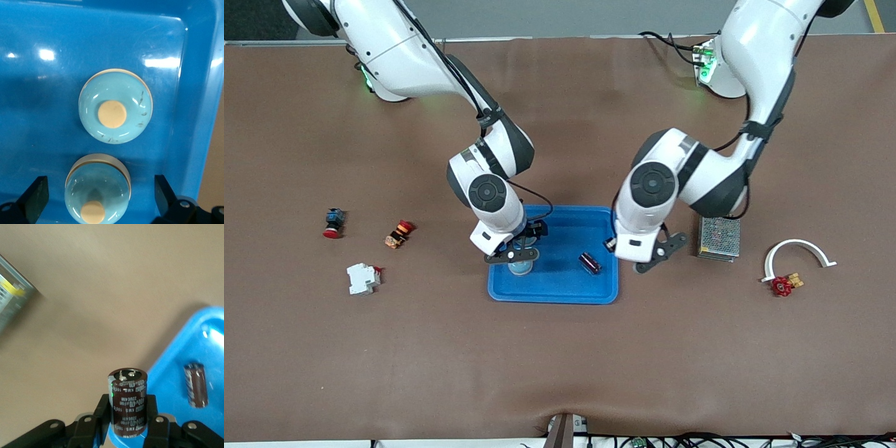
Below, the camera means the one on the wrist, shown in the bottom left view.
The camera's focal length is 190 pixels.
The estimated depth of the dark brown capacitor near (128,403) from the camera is thirteen centimetres.
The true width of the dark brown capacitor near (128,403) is three centimetres.
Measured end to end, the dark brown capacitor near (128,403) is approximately five centimetres.
